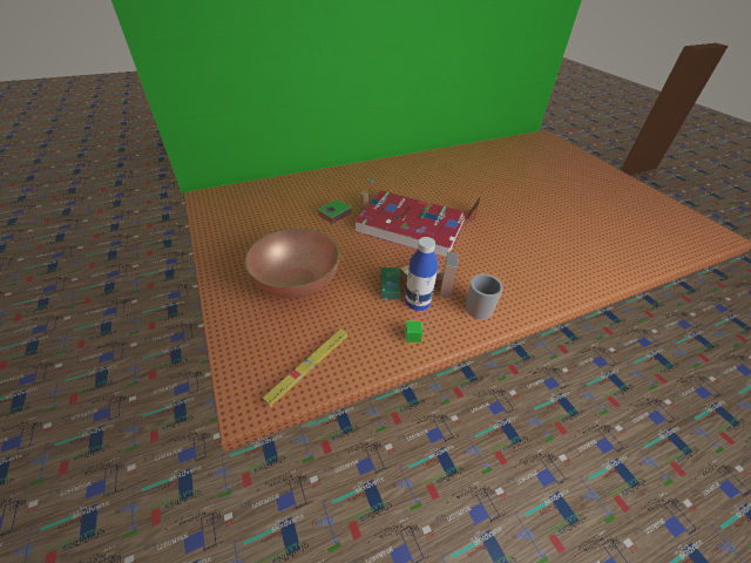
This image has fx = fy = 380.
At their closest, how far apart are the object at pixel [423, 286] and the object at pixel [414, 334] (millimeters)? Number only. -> 51
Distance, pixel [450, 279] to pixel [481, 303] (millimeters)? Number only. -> 80
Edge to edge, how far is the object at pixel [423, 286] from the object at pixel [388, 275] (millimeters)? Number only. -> 10
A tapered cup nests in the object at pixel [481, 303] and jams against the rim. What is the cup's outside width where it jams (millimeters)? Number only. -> 52
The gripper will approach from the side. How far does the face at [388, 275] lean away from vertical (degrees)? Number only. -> 90
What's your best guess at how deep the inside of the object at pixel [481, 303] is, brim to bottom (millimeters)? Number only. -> 63
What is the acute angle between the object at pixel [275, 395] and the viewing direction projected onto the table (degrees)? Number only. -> 37
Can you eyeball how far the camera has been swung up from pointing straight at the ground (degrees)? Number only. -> 46
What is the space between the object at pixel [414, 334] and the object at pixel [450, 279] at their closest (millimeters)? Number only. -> 105
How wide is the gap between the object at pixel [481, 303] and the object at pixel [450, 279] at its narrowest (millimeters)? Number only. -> 31
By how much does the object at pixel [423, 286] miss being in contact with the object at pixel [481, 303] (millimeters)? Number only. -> 67
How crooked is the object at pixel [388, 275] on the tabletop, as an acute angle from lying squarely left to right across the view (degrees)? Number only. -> 89
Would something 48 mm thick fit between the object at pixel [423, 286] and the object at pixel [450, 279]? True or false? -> False
